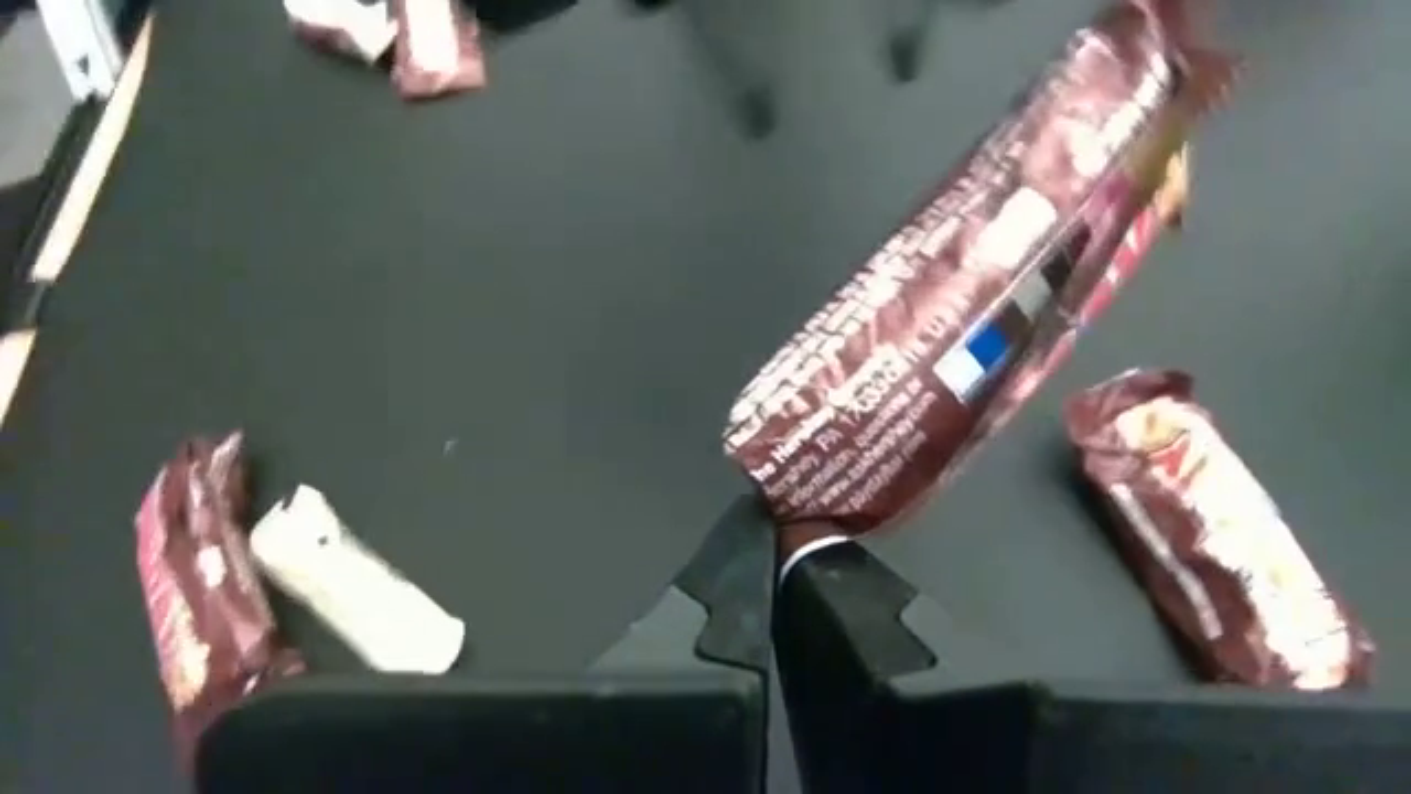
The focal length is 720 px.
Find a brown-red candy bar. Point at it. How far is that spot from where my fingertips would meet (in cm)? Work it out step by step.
Where the fingertips would meet: at (780, 523), depth ≈ 10.9 cm
Brown-red candy bar: at (1271, 631), depth ≈ 16.4 cm
Ahead = object depth − fingertip depth = 16.4 − 10.9 = 5.5 cm
Right of the fingertips ≈ 11.9 cm
Down from the fingertips ≈ 3.5 cm
Distance = √(ahead² + right² + down²) = √(5.5² + 11.9² + 3.5²) = 13.6 cm
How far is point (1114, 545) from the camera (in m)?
0.198
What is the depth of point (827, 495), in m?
0.088
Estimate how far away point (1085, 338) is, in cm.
23.5
